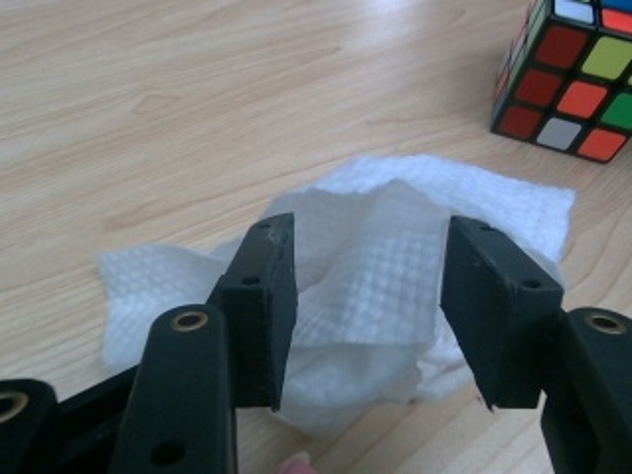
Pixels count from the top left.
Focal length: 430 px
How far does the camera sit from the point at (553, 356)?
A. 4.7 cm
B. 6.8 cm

B.

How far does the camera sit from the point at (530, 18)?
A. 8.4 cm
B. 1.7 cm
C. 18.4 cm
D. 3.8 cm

C.

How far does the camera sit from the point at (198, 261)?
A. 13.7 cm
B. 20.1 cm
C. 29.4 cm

A.

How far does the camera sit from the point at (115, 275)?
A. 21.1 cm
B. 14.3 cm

B.

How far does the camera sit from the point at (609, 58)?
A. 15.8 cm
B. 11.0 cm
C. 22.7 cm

A.

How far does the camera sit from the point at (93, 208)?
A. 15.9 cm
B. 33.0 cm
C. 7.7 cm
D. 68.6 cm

A.

